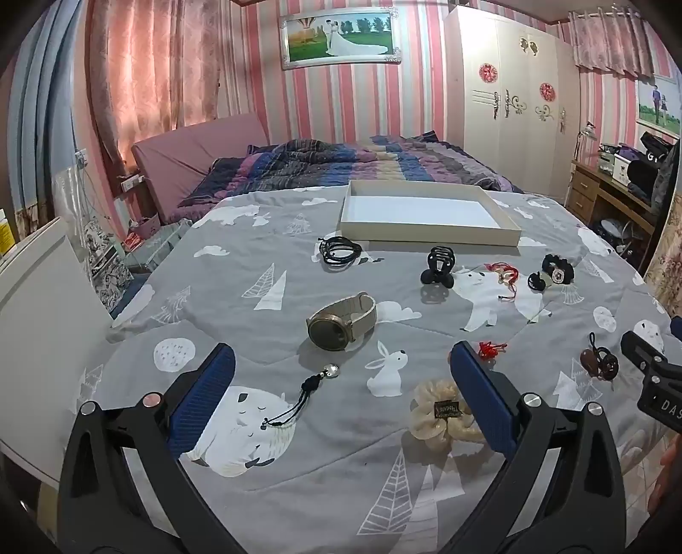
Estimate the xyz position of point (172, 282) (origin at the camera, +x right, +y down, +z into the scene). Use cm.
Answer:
(-27.9, 1.8, 37.2)

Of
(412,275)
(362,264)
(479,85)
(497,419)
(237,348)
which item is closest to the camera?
(497,419)

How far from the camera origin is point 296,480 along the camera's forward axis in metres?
0.16

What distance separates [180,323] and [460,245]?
1.478 feet

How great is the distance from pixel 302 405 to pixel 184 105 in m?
2.23

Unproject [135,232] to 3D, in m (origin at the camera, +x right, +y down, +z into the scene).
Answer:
(-1.212, -0.229, 1.194)

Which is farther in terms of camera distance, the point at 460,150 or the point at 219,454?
the point at 460,150

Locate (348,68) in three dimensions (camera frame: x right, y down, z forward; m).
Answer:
(0.080, -2.302, 2.333)

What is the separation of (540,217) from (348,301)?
545mm

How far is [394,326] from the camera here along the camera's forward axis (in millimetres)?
289

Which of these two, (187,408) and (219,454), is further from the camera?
(219,454)

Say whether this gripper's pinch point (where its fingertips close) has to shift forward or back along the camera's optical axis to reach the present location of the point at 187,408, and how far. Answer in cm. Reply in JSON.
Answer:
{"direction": "back", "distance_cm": 6.3}

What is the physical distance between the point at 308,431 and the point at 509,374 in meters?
0.20

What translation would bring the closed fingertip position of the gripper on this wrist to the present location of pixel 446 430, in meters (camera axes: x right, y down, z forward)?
(0.085, 0.092, 0.040)

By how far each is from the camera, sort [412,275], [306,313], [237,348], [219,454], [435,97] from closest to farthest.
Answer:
[219,454] → [237,348] → [306,313] → [412,275] → [435,97]

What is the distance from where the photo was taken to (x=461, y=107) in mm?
2068

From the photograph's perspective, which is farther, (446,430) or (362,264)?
(362,264)

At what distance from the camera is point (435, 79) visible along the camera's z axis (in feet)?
7.53

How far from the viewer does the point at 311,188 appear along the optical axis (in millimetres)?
673

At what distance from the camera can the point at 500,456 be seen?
0.15m

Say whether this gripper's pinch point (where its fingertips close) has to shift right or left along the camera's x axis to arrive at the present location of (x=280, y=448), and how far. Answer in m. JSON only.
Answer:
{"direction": "left", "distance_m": 0.050}

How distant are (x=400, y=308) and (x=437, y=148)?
240.1cm

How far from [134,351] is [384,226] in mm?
417

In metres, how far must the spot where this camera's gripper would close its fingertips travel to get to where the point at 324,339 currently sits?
0.14

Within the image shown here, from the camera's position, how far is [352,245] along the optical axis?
421mm

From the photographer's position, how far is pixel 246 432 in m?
0.19

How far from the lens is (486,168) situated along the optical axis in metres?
1.61
